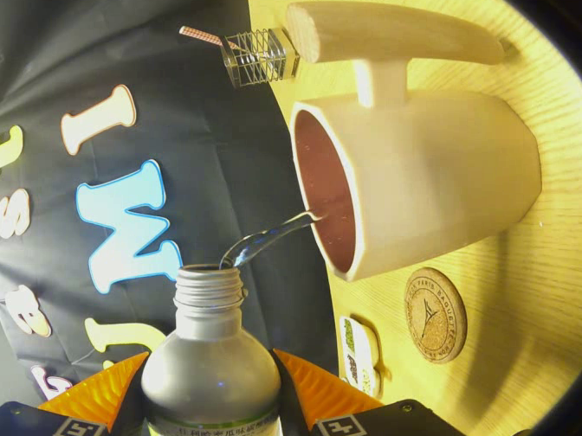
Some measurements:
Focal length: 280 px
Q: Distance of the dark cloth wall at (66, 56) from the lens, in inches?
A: About 23in.
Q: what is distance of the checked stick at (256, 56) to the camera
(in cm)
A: About 35cm.
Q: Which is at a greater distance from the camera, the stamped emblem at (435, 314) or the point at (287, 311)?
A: The point at (287, 311).
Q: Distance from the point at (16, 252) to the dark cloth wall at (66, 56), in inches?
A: About 33in.
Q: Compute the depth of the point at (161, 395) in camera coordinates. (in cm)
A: About 8cm.
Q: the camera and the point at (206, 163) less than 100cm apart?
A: Yep.
